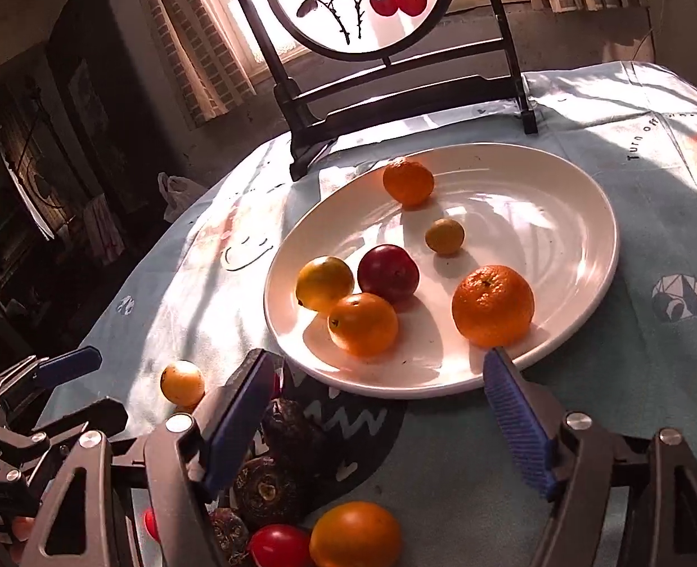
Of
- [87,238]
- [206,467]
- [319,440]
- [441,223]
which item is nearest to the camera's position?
[206,467]

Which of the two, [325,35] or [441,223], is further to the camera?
[325,35]

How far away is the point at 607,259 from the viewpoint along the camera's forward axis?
0.493 feet

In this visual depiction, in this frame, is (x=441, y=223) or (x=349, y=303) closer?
(x=349, y=303)

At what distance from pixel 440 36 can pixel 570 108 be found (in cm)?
70.6

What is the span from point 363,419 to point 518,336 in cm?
9.7

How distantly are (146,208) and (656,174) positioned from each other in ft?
6.352

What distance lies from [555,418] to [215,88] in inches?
53.93

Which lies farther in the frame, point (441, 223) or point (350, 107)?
point (350, 107)

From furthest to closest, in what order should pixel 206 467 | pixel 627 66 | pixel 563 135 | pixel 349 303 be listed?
pixel 627 66 > pixel 563 135 > pixel 349 303 > pixel 206 467

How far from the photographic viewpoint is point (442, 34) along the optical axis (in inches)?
32.11

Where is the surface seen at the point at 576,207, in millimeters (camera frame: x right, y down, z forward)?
(163, -53, 206)

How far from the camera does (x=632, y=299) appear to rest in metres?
0.148

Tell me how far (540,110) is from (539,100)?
0.208ft

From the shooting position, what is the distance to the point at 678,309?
0.121 m

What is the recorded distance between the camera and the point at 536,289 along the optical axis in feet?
0.625

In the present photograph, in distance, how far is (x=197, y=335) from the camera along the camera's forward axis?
31.7 cm

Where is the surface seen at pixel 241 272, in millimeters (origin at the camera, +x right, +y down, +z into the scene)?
(-119, -11, 373)

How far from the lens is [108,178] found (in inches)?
60.01

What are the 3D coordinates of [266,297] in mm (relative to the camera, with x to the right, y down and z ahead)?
(-60, 10, 249)

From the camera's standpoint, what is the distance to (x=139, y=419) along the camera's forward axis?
265 millimetres

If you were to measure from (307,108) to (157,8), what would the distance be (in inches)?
37.79

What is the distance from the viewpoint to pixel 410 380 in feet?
0.601
